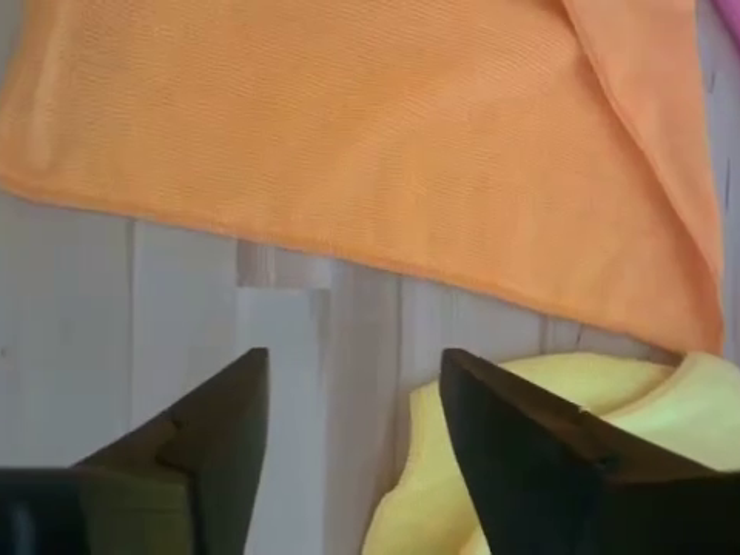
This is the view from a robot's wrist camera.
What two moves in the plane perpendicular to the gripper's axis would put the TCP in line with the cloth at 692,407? 19.0cm to the right / 9.8cm down
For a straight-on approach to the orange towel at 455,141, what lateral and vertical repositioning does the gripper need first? 6.0cm to the right / 3.4cm up
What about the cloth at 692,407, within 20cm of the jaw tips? No
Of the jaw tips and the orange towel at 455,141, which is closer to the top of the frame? The orange towel at 455,141
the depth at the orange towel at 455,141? 24.3cm
